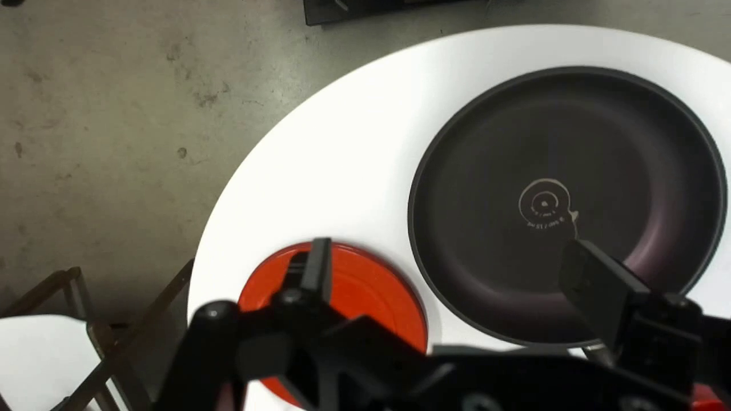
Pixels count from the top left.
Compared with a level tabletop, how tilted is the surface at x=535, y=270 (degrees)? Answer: 3
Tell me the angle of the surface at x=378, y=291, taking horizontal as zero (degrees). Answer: 22
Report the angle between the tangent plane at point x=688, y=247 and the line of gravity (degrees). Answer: 24
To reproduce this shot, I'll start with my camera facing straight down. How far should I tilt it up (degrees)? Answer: 18
